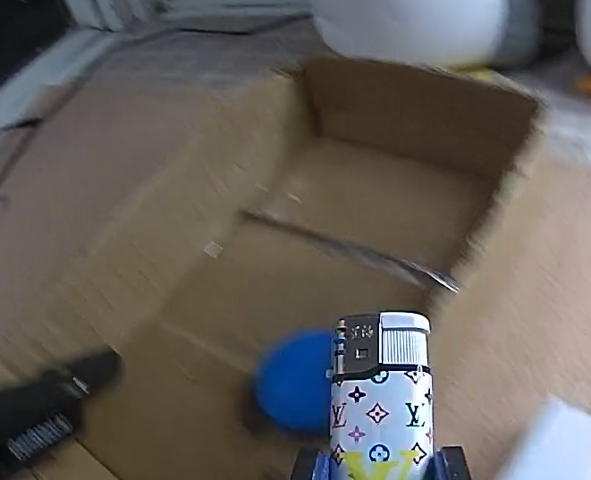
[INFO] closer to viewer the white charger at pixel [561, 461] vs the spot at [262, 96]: the white charger at pixel [561, 461]
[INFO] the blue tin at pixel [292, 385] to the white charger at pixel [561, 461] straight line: 0.112 m
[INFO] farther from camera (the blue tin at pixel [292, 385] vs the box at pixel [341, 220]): the box
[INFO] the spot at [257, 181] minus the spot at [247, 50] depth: -0.174 m
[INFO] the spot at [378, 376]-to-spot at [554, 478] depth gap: 0.055 m
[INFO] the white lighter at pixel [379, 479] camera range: 0.101 m
